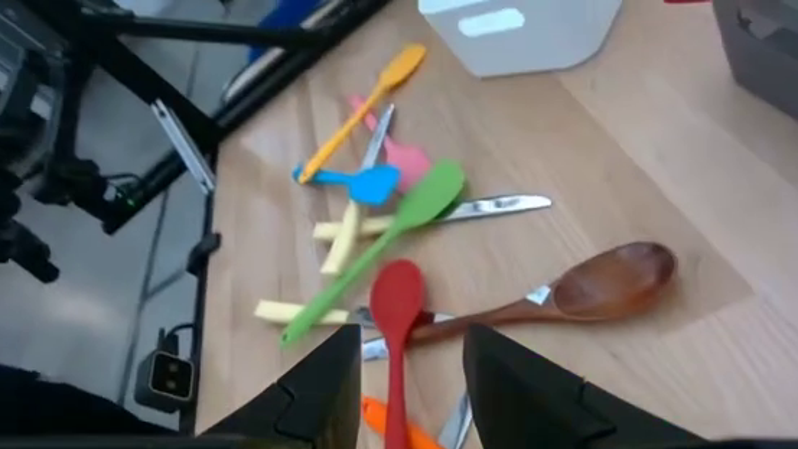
Which direction, left or right, is a sideways-moving arm going if it passes over the cream handle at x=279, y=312 before the pink spatula at x=407, y=158?
right
After mirroring the image left-to-right, would the pink spatula at x=407, y=158 sit to the right or left of the cream handle?
left
